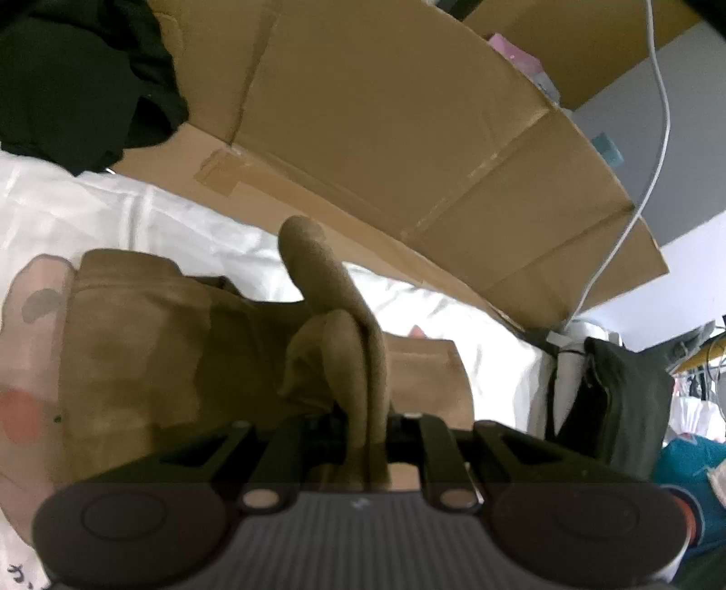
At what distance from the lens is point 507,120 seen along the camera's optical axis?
0.203 meters

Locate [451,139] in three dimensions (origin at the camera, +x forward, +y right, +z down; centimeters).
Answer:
(23.2, 6.9, -14.2)

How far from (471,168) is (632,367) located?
300 millimetres

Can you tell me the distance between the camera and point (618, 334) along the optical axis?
1.210 feet

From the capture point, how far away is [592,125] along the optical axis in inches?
14.31

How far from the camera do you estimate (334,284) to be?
0.406 feet

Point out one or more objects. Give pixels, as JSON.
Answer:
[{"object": "white cable", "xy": [666, 127]}, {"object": "brown garment", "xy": [150, 345]}, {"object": "dark garment", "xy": [77, 77]}]

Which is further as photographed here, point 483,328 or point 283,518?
point 483,328

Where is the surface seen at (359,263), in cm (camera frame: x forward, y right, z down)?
(30.5, -0.4, -5.2)

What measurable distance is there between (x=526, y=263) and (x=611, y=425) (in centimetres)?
19.1

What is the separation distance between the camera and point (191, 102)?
0.249 meters

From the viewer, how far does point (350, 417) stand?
108 millimetres

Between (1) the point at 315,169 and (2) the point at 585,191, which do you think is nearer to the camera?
(2) the point at 585,191

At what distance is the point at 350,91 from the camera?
0.719 feet

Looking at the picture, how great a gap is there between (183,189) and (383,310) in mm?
204

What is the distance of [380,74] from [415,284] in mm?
199

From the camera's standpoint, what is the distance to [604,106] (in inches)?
13.61

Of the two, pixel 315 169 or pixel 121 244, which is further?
pixel 315 169
